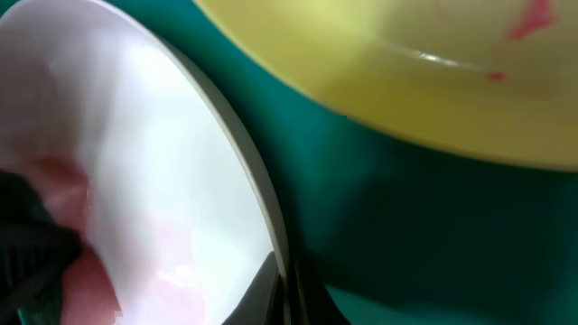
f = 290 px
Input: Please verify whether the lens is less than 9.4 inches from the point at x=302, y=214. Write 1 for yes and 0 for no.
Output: 1
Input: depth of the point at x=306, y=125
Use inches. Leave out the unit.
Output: 3.6
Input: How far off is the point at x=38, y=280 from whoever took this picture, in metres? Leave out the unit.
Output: 0.130
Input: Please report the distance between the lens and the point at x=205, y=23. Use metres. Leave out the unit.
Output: 0.100
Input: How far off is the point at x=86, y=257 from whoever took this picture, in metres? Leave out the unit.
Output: 0.148
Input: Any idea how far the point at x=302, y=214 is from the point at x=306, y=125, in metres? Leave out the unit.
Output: 0.029
